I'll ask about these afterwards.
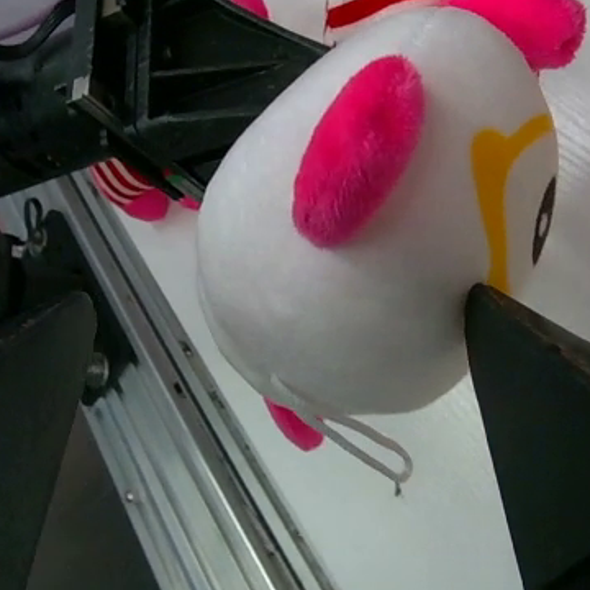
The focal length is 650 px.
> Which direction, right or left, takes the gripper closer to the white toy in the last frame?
right
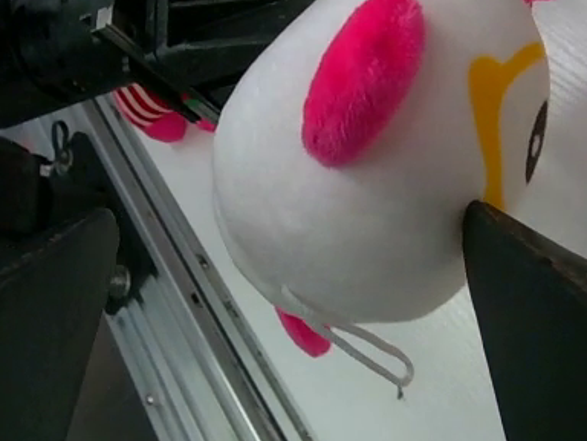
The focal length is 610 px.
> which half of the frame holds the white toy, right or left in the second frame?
right
